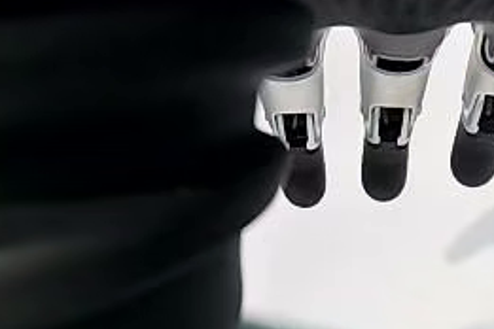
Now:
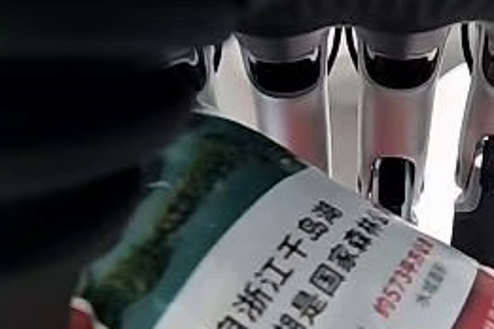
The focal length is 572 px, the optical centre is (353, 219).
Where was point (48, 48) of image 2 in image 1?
on the gripper
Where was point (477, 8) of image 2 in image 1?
on the gripper
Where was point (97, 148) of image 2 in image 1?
on the gripper
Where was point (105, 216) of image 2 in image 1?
on the gripper
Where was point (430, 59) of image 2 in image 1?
on the gripper
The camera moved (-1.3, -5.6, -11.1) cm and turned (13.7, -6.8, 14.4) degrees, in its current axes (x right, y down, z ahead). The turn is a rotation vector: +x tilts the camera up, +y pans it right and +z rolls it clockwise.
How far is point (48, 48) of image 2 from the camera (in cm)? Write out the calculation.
In image 1: it moves with the camera, so can't triangulate
Estimated depth: about 4.7 cm
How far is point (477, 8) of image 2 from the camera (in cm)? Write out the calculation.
In image 1: it moves with the camera, so can't triangulate
Estimated depth: about 8.1 cm
